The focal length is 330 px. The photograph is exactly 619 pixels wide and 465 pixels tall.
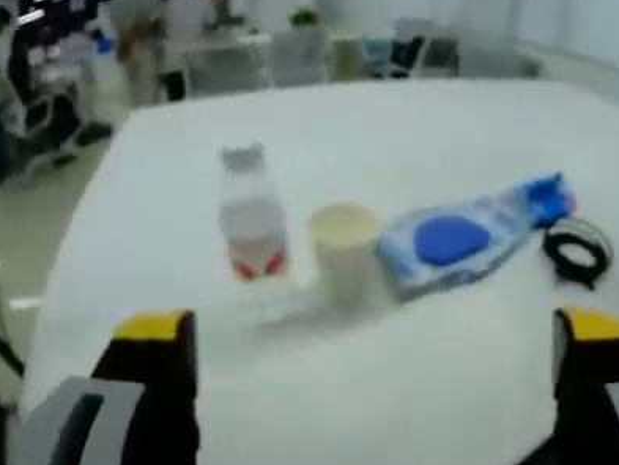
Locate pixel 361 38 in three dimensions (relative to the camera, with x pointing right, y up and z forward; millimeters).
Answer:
(442, 1824, 2763)

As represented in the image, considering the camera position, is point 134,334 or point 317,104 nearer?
point 134,334

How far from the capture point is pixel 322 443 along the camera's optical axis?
22.4 centimetres

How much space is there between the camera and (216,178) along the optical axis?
0.575 meters

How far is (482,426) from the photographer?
21.3 cm

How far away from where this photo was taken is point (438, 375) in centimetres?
26.1

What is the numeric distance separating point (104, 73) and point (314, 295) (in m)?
5.351

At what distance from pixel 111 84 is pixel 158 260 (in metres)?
5.123

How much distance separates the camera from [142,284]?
1.210ft

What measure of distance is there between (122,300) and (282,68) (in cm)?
267.1

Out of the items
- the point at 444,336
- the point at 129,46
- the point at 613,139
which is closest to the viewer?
the point at 444,336

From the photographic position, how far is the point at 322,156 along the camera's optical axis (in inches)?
24.99

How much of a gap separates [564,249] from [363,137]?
18.94 inches

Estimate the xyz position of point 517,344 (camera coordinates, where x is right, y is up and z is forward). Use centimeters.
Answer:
(19.4, -11.9, 26.9)

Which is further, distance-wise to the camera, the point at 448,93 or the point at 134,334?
the point at 448,93

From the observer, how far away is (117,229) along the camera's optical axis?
45.7 centimetres

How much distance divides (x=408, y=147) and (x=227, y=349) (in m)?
0.545

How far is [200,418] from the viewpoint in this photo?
0.793 ft

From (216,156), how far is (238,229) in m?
0.445

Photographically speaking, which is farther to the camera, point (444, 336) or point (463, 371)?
point (444, 336)

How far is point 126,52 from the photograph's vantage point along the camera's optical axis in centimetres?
213.7

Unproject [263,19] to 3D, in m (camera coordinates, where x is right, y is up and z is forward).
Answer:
(-0.931, 3.525, 4.840)

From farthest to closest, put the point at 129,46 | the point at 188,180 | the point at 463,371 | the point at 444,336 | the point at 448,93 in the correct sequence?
the point at 129,46
the point at 448,93
the point at 188,180
the point at 444,336
the point at 463,371
